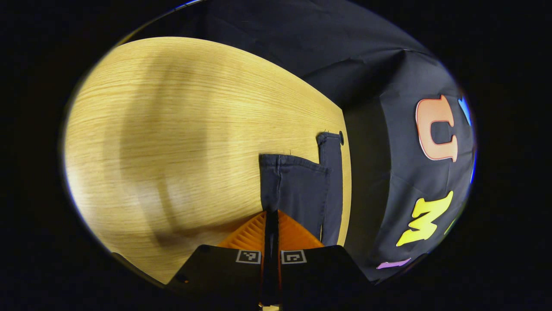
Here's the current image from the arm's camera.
Please report the distance between the lens and the leg fabric at 297,195. Answer: 0.189 meters.
quick check: the point at 388,164 or the point at 337,84 closer to cam? Answer: The point at 388,164.
If I'm looking through this camera, how far away is the point at 279,235? Answer: 0.094 meters.
